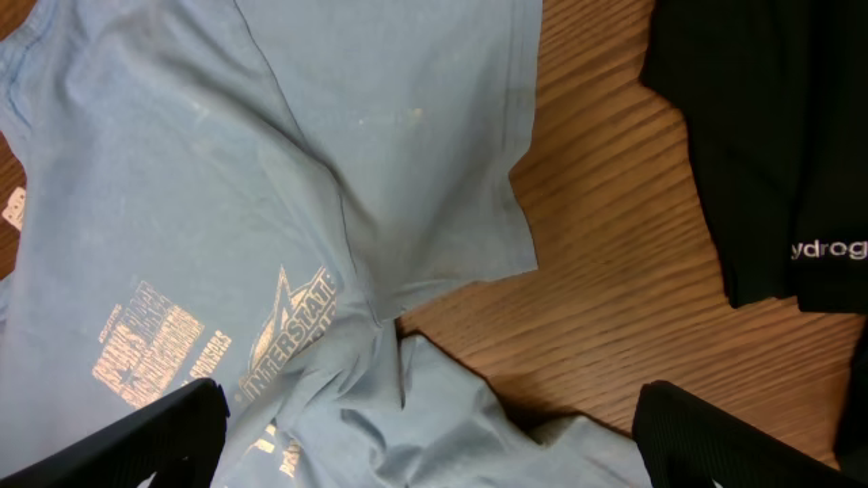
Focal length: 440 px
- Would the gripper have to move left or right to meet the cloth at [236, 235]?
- Left.
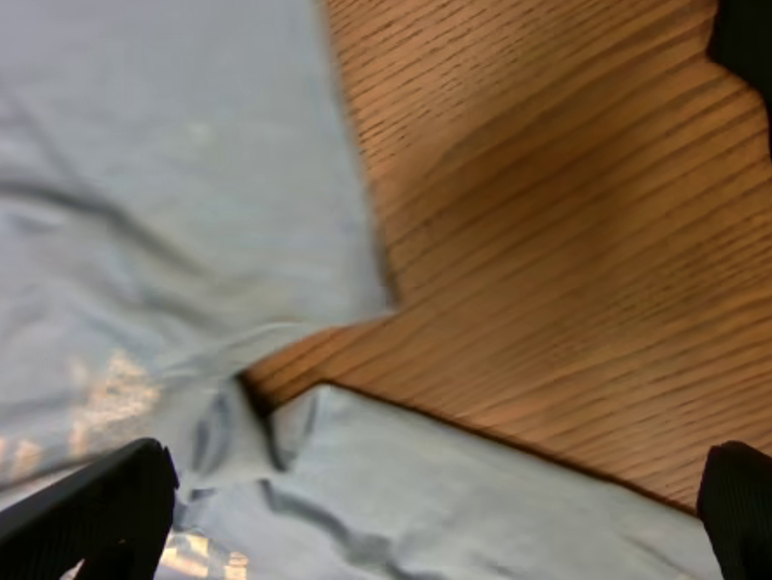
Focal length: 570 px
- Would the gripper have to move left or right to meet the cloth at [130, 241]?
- Left.
